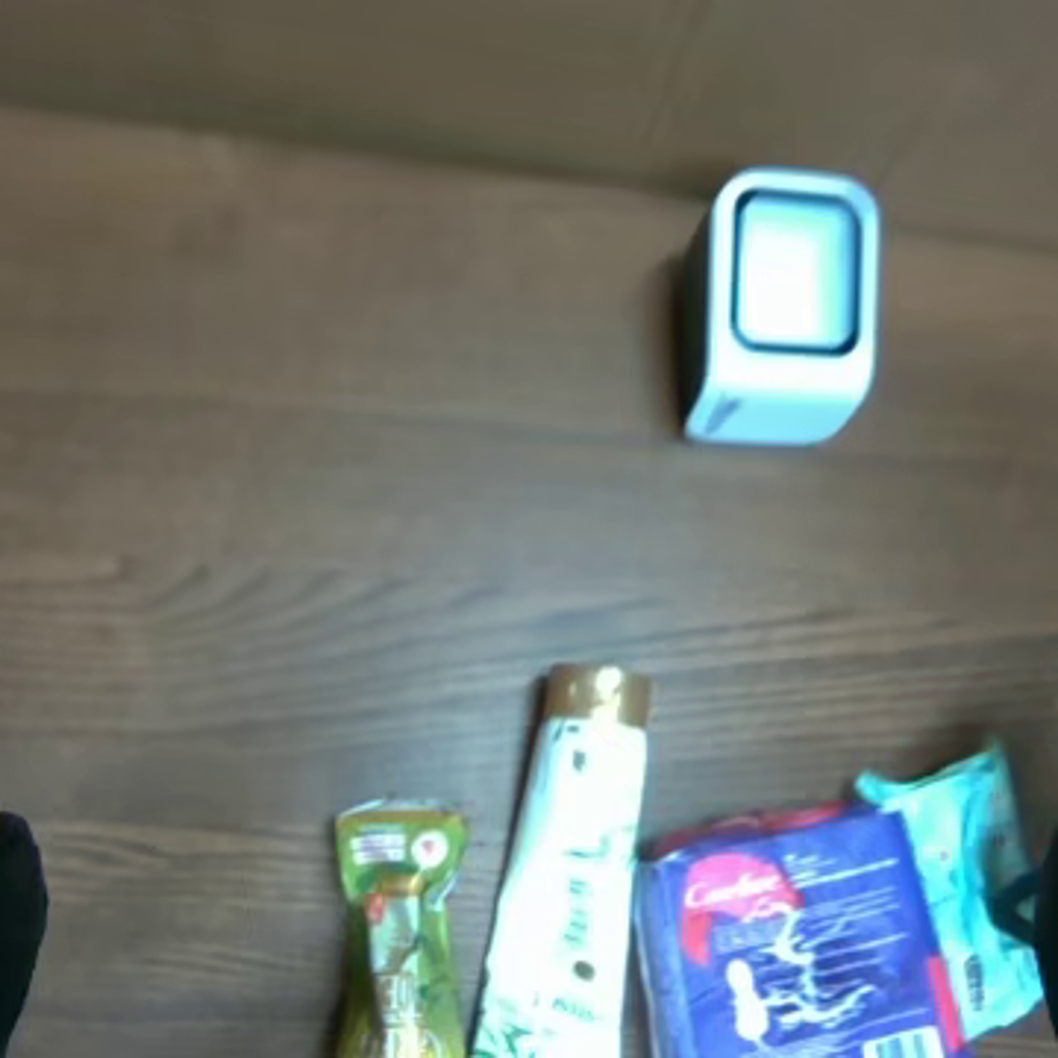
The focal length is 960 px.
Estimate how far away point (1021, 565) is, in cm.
54.5
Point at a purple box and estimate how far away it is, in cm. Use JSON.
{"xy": [794, 965], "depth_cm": 39.6}
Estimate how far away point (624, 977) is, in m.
0.44
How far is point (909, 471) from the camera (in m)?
0.55
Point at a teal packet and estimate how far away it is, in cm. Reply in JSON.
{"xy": [956, 809], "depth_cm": 46.6}
